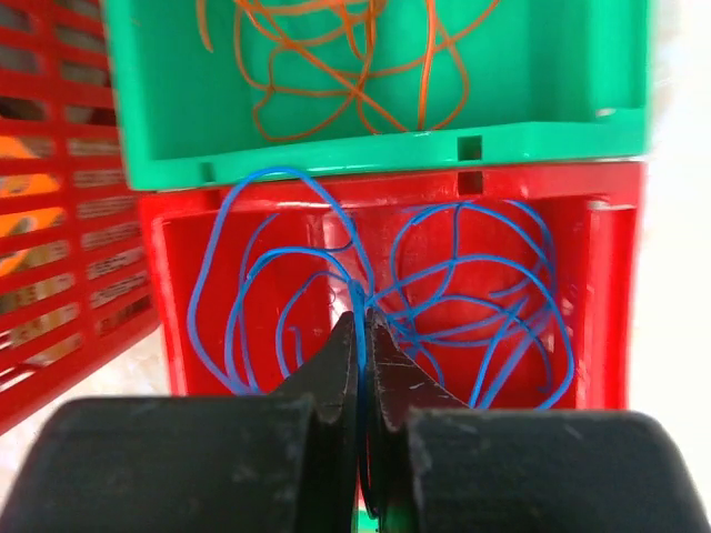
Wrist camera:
**What's the depth to point (681, 424) in mm?**
approximately 193 millimeters

**Where along the depth axis is point (173, 98), counting from the camera in mm?**
approximately 166 millimeters

**I'd like to know the distance between point (681, 424) and point (682, 335). (in mm)**
approximately 42 millimeters

